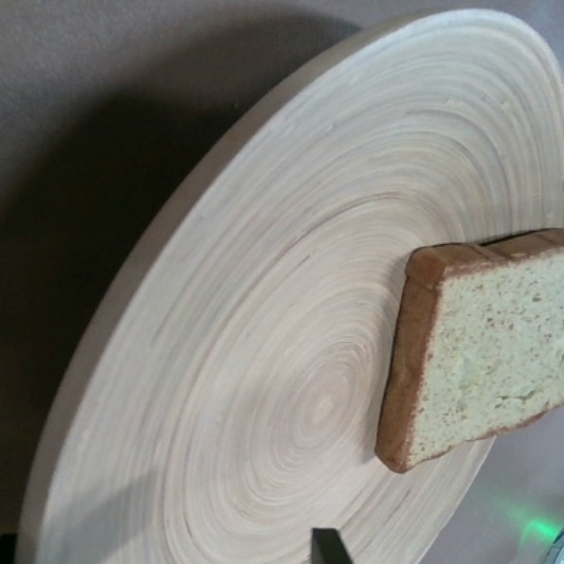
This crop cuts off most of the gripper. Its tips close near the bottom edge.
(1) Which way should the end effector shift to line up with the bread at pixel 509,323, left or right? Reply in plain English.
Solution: Relative to the end effector, the bread at pixel 509,323 falls on the right.
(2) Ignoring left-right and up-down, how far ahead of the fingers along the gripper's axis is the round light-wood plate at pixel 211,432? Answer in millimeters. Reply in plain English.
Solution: Only counting the approach direction, the round light-wood plate at pixel 211,432 is forward of the fingertip plane by 33 mm.
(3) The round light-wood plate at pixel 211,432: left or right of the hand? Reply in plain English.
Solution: With respect to the fingers, the round light-wood plate at pixel 211,432 is located on the right.
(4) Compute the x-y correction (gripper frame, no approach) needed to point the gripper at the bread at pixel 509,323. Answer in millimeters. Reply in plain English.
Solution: Aligning the claw with the bread at pixel 509,323 in the gripper's frame takes 151 mm to the right and 60 mm up.
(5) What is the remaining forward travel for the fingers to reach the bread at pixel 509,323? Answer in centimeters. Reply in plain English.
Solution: Depth-wise, along the approach, the bread at pixel 509,323 lies in front of the fingers by 10.1 cm.
